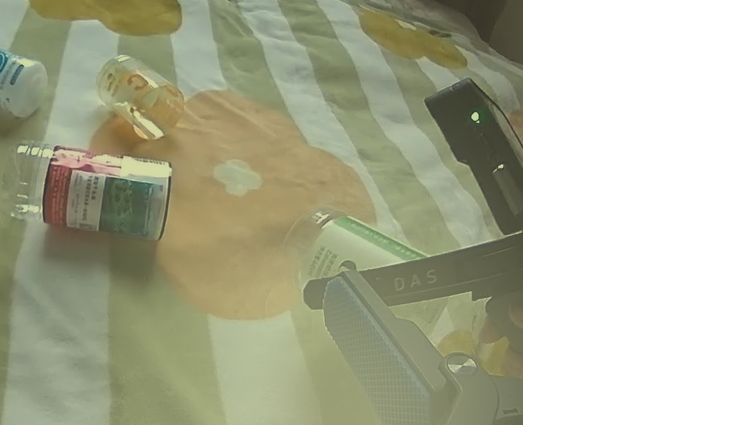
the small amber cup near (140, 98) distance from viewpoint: 38.7 cm
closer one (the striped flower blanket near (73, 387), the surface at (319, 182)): the striped flower blanket near (73, 387)
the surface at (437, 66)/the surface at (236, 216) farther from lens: the surface at (437, 66)
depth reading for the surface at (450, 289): 18.0 cm
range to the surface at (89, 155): 29.8 cm
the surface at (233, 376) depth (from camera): 28.1 cm
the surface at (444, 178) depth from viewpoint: 52.6 cm
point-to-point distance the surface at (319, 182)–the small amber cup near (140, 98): 19.4 cm
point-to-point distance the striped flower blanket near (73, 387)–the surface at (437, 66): 72.8 cm
